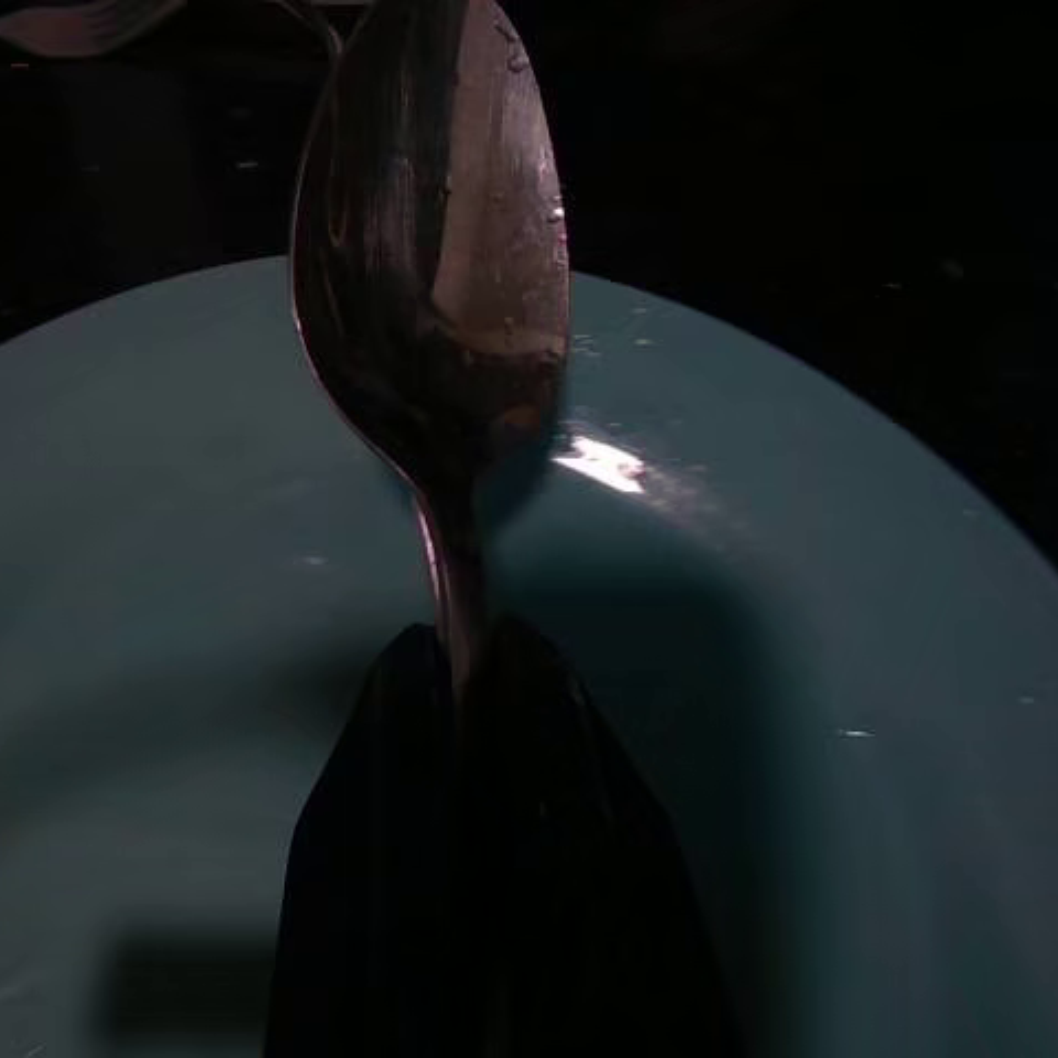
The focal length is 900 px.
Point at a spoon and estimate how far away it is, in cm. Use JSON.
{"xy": [430, 265], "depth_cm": 11.0}
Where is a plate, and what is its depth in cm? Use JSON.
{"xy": [29, 671], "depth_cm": 13.1}
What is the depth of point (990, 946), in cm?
10.6
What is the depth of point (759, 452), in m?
0.138
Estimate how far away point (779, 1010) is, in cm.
10.8
